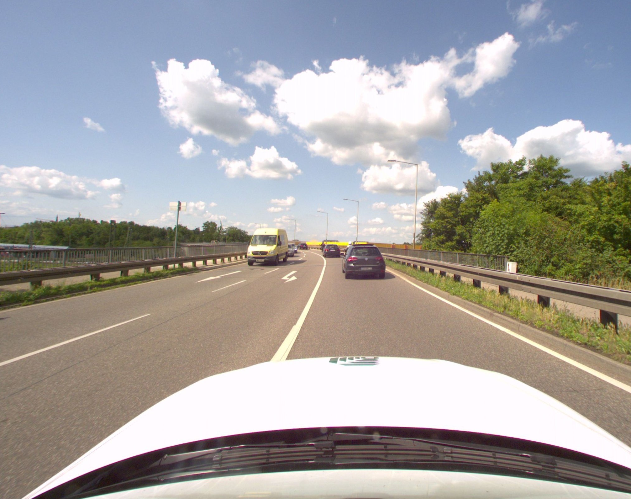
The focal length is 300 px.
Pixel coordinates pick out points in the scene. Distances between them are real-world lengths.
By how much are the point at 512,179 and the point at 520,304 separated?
21362 millimetres

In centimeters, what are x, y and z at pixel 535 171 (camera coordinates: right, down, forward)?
(1682, -587, 2123)

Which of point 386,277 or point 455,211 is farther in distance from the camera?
point 455,211

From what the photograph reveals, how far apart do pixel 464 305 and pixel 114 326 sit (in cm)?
720

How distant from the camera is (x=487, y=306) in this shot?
612 centimetres

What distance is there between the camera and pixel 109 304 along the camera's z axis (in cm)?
843

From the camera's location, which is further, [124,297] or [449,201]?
[449,201]

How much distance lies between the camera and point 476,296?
21.8 ft

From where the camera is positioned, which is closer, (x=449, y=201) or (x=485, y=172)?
(x=449, y=201)

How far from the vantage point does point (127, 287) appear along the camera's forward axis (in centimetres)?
1150

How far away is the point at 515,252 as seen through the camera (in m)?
11.1

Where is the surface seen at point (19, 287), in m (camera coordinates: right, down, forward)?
(-7.43, 0.93, 8.69)

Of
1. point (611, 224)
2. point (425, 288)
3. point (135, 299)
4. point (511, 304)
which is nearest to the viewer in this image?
point (511, 304)

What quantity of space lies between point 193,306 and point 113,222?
91.6ft

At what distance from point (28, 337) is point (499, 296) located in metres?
8.63

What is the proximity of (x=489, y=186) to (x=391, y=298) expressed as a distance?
62.2 feet

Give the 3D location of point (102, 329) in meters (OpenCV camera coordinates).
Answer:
(-3.71, 1.39, 5.90)

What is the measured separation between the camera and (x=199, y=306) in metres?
7.84

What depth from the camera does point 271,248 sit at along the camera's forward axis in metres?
21.1

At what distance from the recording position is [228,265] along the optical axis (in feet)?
69.5

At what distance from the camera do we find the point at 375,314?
644cm

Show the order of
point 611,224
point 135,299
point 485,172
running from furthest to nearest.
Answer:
point 485,172
point 611,224
point 135,299

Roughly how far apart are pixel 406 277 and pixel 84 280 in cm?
1261
